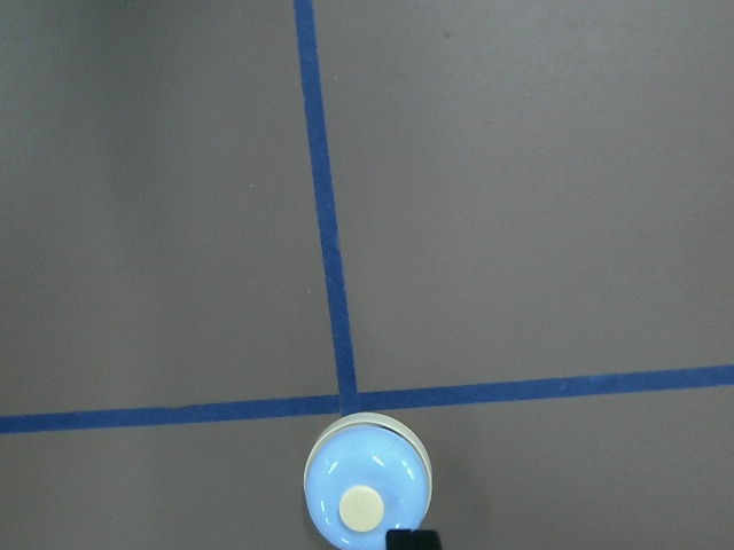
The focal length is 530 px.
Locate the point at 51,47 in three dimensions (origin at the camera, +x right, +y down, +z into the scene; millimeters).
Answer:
(-178, -127, 297)

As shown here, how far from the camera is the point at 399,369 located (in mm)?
277

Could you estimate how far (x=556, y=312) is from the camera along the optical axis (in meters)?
0.269

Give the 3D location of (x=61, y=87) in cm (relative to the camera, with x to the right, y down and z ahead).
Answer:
(-17.2, -10.4, 29.6)

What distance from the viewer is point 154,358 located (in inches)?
11.44

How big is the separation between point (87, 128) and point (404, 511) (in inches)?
10.32

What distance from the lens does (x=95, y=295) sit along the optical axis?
0.294 m

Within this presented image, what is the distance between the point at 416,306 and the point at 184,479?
0.520 feet

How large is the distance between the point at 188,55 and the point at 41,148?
9.9cm

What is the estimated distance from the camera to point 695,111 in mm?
262

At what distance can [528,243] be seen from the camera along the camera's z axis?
0.888 ft

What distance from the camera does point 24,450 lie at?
0.299 meters

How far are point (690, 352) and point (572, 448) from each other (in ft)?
0.248

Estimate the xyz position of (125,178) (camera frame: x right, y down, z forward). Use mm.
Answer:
(-134, -53, 292)

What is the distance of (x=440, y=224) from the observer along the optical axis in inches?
10.82

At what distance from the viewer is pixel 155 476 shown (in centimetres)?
29.0

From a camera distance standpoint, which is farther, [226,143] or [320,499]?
[226,143]

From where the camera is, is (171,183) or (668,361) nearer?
(668,361)

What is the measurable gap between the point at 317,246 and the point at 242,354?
7.1 cm

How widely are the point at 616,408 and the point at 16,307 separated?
330 mm
